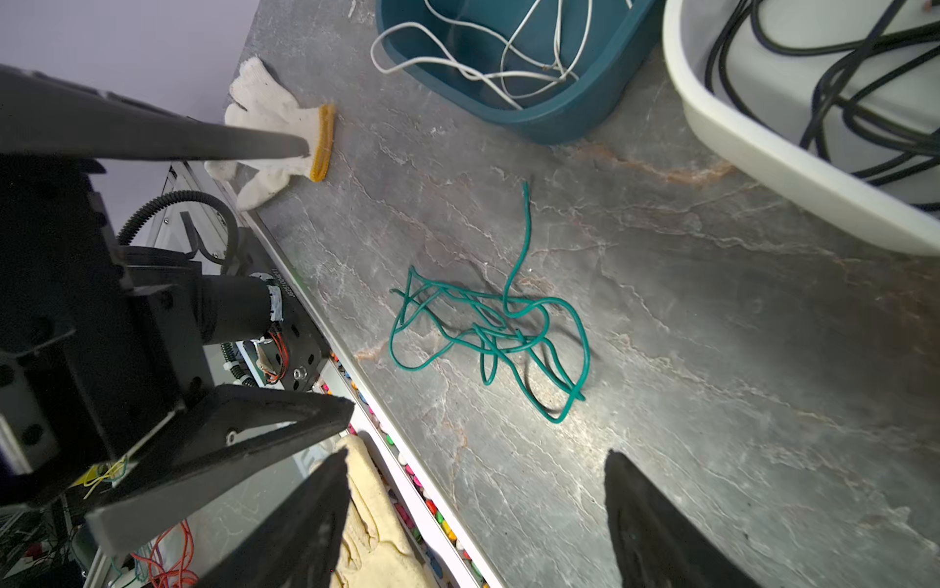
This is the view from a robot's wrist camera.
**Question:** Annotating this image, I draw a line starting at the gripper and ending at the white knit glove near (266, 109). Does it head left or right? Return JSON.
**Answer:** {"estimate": "left"}

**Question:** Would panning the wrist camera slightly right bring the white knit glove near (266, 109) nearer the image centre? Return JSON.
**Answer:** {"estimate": "no"}

